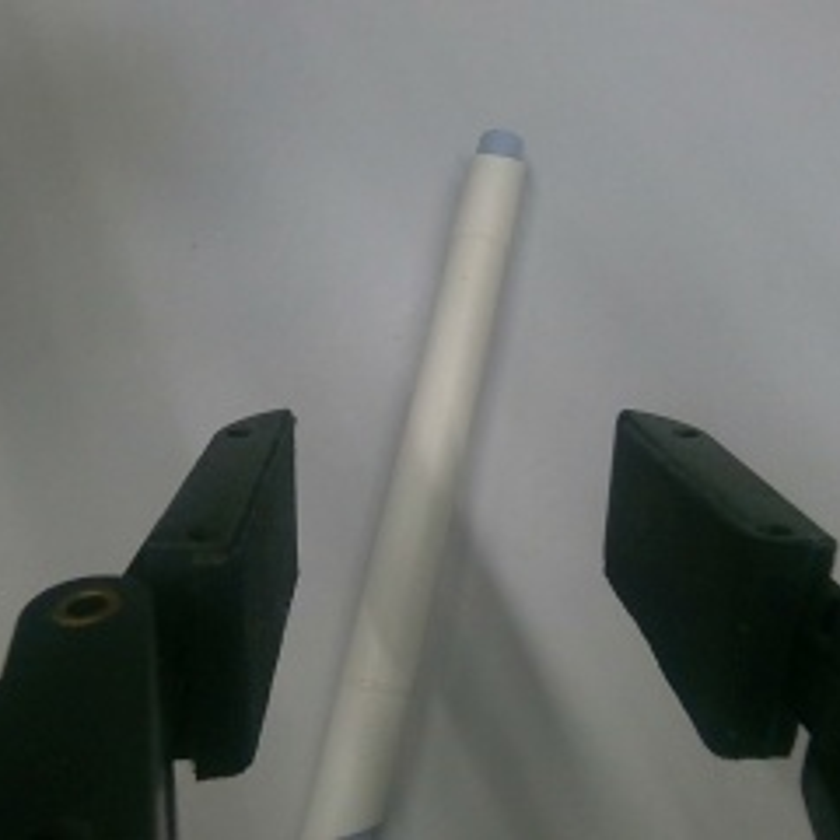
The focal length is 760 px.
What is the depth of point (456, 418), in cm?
15.0
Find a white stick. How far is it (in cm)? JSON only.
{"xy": [428, 470], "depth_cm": 14.6}
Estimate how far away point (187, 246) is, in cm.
18.1
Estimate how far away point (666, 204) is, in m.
0.17
